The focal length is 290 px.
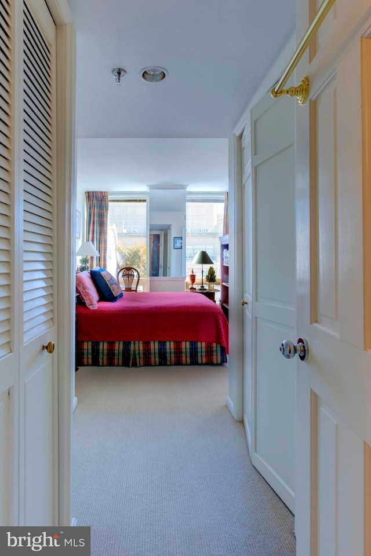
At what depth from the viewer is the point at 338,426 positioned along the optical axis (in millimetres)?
698

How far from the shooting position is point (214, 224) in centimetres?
625

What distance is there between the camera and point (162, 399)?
2.60m

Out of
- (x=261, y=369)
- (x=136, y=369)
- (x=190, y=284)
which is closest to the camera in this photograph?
(x=261, y=369)

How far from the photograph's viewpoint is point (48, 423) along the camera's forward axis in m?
1.08

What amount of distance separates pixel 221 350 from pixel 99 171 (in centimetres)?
353

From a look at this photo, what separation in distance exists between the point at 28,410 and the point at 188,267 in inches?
212

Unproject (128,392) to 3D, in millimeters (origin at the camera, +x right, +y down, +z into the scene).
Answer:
(-529, 1071, 2729)

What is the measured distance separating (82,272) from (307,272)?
3.21 m

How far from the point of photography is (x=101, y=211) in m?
5.95

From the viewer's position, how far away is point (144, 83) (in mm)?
1697

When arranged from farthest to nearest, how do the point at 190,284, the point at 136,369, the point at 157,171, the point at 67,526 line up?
the point at 190,284 > the point at 157,171 > the point at 136,369 > the point at 67,526

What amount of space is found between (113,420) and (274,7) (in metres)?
2.62

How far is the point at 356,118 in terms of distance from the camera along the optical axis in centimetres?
61

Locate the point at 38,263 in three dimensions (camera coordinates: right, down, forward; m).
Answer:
(-0.51, -0.05, 1.01)

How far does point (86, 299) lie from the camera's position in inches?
130

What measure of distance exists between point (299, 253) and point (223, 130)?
69.2 inches

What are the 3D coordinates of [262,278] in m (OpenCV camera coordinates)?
(0.43, 0.00, 1.62)

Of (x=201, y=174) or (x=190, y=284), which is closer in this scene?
(x=201, y=174)

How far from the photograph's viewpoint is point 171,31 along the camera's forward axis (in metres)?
1.34

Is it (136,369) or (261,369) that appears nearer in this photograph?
(261,369)

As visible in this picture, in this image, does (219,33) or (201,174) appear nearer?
(219,33)

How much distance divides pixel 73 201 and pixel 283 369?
1.26 metres
